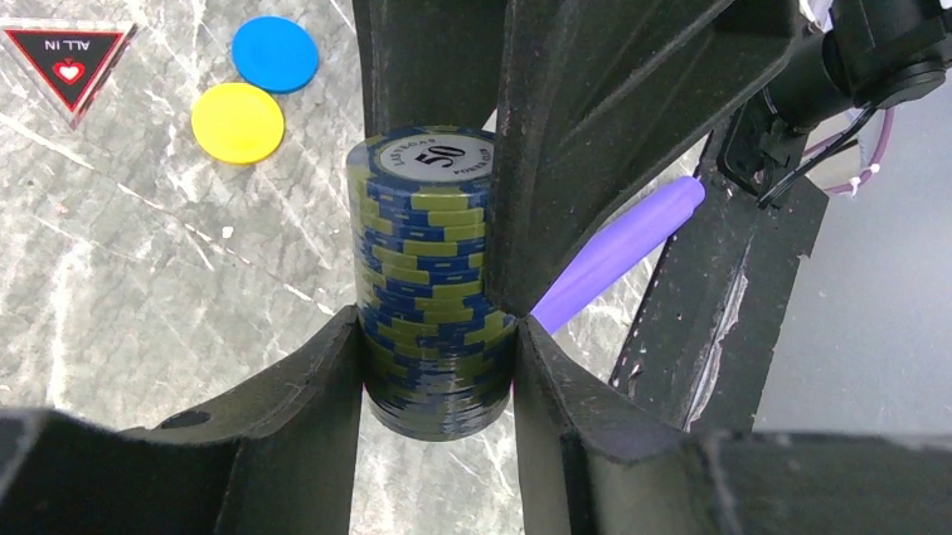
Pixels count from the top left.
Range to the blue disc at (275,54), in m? The blue disc at (275,54) sits about 0.332 metres away.
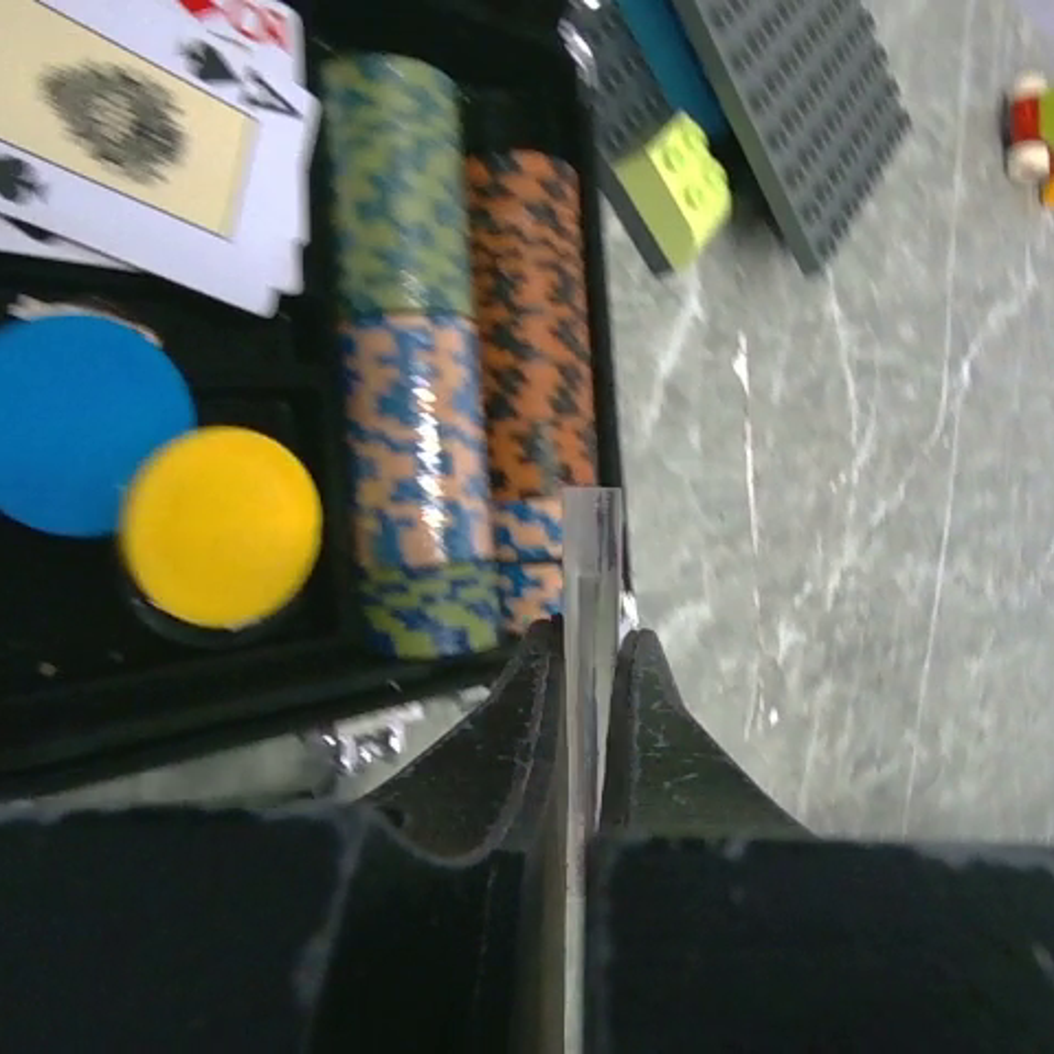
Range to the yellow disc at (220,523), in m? The yellow disc at (220,523) sits about 0.234 metres away.
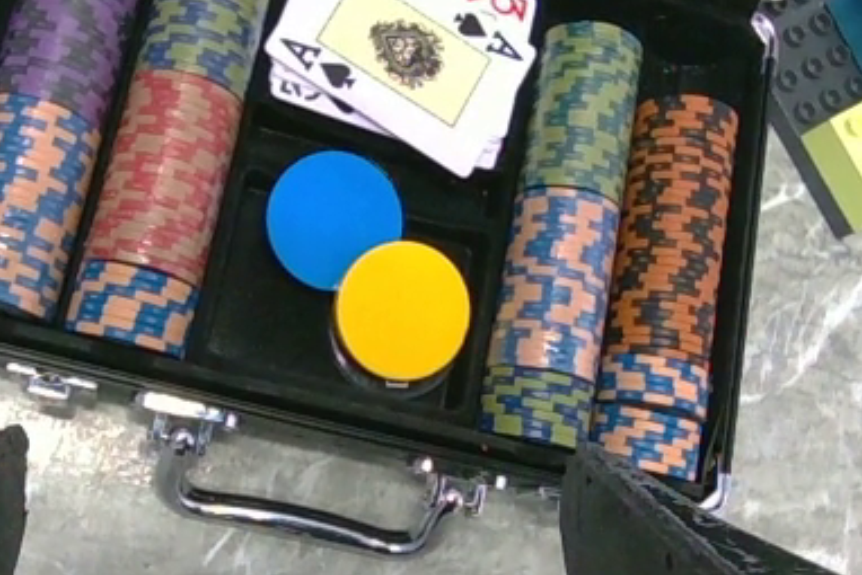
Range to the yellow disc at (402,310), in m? The yellow disc at (402,310) sits about 0.349 metres away.
